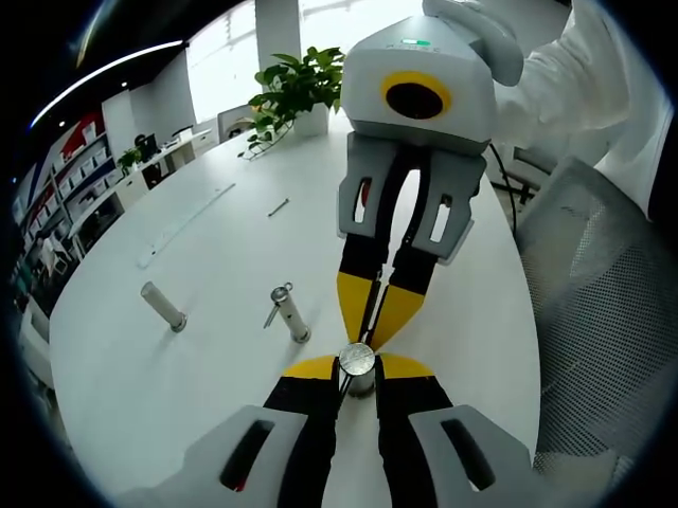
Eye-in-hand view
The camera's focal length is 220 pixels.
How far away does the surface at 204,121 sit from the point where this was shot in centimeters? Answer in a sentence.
The photo places the surface at 204,121 at a depth of 261.8cm.
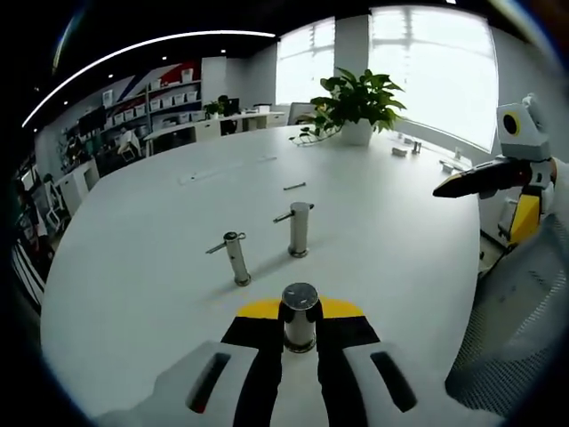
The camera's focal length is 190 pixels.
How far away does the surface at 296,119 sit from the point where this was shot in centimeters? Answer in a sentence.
The photo places the surface at 296,119 at a depth of 184.3cm.
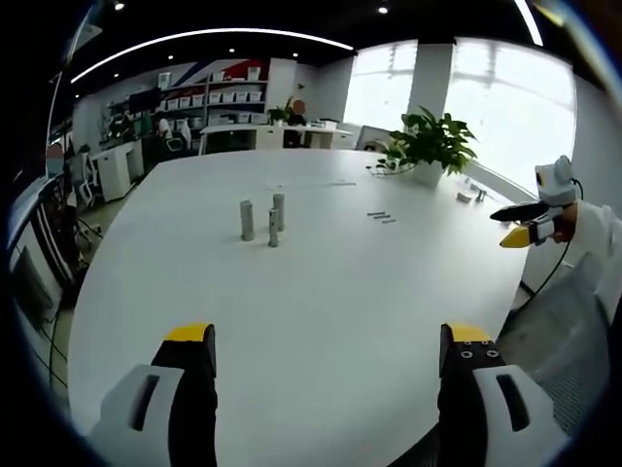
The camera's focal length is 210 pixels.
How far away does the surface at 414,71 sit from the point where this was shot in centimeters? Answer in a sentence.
The photo places the surface at 414,71 at a depth of 209.1cm.
